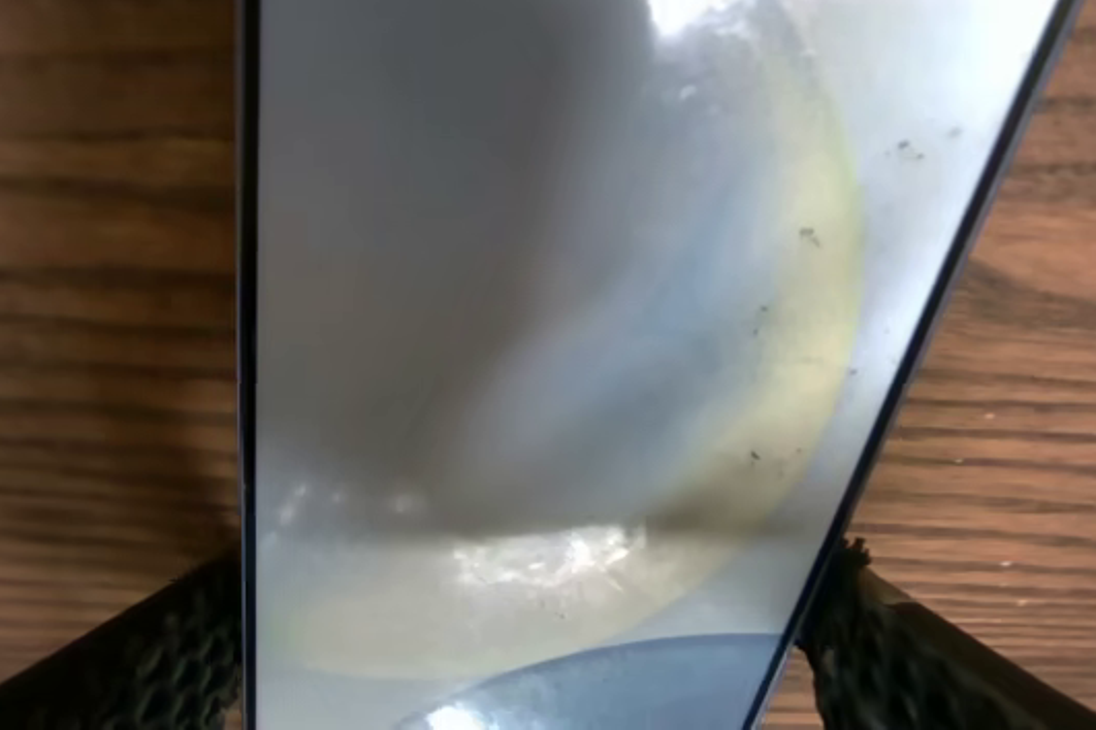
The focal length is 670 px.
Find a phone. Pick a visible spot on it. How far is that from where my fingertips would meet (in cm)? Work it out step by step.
Where the fingertips would meet: at (500, 597), depth ≈ 9.5 cm
Phone: at (618, 196), depth ≈ 6.5 cm
Ahead = object depth - fingertip depth = 6.5 - 9.5 = -3.0 cm
Right of the fingertips ≈ 1.2 cm
Down from the fingertips ≈ -5.0 cm
Total distance = √(ahead² + right² + down²) = √((-3.0)² + 1.2² + (-5.0)²) = 6.0 cm
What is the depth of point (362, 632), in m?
0.089
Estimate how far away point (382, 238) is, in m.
0.066
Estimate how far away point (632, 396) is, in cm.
7.5
